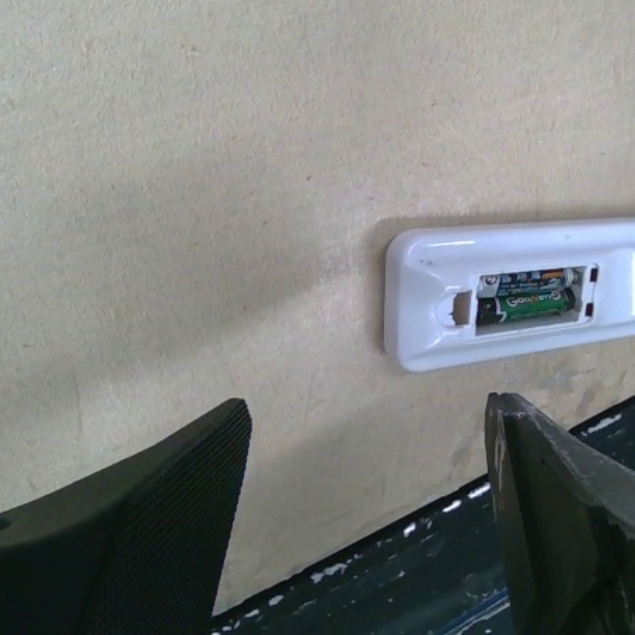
- The distance from the gripper fingertips to the green-labelled battery at pixel <544, 304> is what? Tell me briefly.
- approx 96mm
